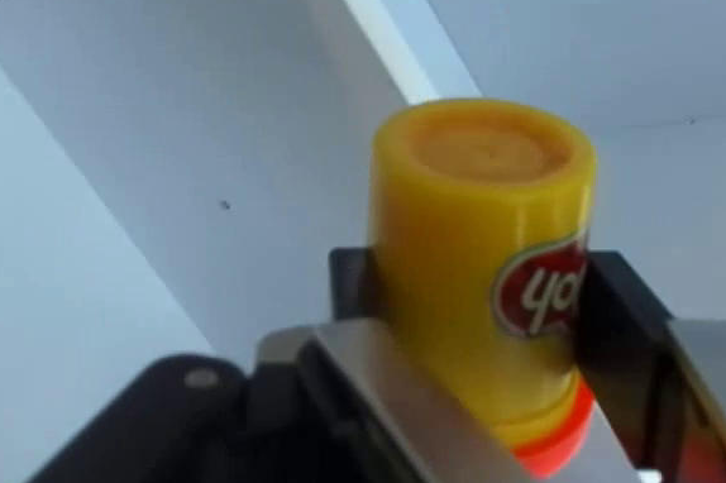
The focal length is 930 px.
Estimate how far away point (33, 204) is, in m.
0.449
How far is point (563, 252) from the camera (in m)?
0.143
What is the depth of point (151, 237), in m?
0.446
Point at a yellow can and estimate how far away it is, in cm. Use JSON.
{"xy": [485, 161], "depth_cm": 14.7}
